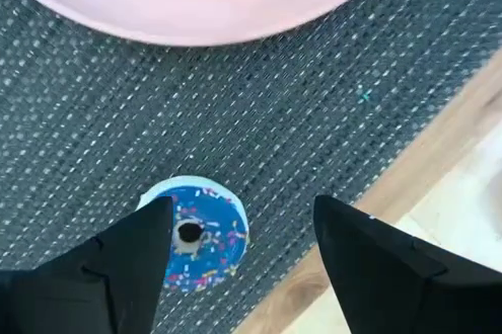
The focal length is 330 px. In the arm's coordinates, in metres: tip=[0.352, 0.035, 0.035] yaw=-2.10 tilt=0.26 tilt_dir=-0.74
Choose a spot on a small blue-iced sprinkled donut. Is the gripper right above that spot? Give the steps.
Small blue-iced sprinkled donut: pixel (195, 234)
Spot straight below the gripper: (237, 194)
Gap right in the image: about -0.017 m
Gap up in the image: about -0.016 m
Image right, in the arm's axes = (cos(yaw), sin(yaw)) = (cos(-2.10), sin(-2.10)) = (-0.505, -0.863)
Image up, in the arm's axes = (-sin(yaw), cos(yaw)) = (0.863, -0.505)
Move = gap right * image right + gap up * image up = -0.017 * (-0.505, -0.863) + (-0.016) * (0.863, -0.505) = (-0.005, 0.023) m
New position = tip + move = (0.352, 0.035) + (-0.005, 0.023) = (0.347, 0.058) m
Length of the move = sqrt((-0.005)^2 + 0.023^2) = 0.024 m
Lined up (within 0.02 m)? 0.024 >= 0.02, so no
